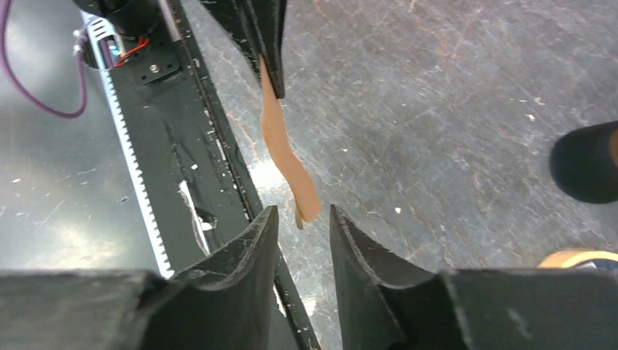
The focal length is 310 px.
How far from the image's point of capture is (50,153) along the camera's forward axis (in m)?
0.438

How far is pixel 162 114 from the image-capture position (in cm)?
43.3

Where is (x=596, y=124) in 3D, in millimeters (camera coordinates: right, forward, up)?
(350, 377, 62)

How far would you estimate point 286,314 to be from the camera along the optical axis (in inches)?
14.55

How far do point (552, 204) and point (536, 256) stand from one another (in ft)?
0.210

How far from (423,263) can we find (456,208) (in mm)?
77

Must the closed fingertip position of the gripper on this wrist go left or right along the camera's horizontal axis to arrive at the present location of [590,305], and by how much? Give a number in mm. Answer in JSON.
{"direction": "right", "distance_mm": 31}

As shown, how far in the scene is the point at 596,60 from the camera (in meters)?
0.393

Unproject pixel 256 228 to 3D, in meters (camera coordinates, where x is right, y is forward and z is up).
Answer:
(-0.018, 0.113, -0.019)

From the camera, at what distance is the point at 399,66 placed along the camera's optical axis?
41.7 centimetres

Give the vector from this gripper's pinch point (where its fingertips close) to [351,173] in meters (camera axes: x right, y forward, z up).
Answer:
(0.057, 0.245, 0.020)

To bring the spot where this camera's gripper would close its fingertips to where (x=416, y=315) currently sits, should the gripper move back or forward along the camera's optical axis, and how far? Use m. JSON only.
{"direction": "back", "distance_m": 0.110}

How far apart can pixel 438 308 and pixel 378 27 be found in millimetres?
461

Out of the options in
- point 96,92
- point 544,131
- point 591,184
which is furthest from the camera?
point 96,92

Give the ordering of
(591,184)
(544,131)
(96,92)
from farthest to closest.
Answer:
(96,92)
(544,131)
(591,184)

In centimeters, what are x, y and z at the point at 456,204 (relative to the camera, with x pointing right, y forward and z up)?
(17.8, 37.5, -3.5)

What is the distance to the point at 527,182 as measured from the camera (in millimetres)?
372

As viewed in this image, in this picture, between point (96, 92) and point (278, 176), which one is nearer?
point (278, 176)

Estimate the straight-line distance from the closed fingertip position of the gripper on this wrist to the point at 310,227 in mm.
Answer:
241

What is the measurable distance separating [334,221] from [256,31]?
103 mm

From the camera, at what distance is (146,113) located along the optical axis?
0.434 meters

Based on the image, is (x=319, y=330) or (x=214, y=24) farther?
(x=214, y=24)

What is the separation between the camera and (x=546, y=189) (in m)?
0.368

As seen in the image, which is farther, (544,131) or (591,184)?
(544,131)

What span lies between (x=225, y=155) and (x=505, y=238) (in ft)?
1.174

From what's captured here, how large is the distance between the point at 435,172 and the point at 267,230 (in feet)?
1.062

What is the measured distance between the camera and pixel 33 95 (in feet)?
1.509
